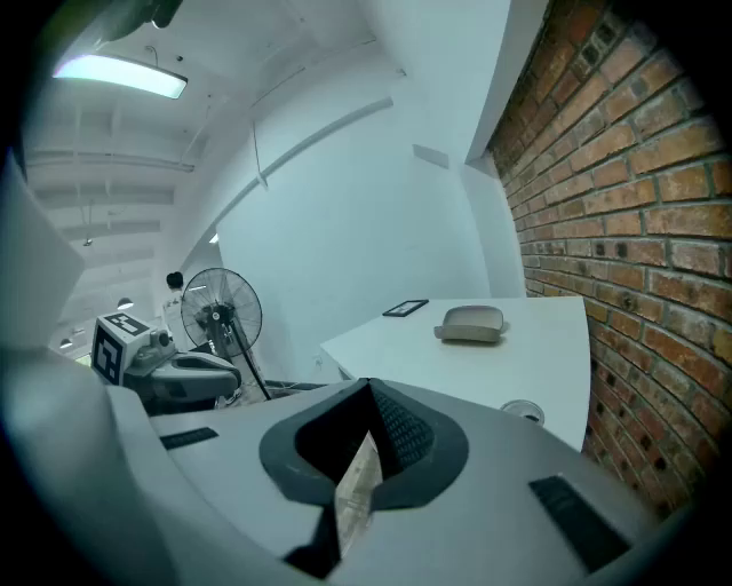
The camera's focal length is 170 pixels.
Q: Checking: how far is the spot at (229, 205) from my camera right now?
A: Approximately 1.430 m
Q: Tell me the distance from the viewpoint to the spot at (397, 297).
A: Approximately 1.101 m
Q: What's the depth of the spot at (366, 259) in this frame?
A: Approximately 1.124 m
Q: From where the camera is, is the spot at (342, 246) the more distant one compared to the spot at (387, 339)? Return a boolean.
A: True
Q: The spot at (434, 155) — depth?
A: Approximately 0.802 m
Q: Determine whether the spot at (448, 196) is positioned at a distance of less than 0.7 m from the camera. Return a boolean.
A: False
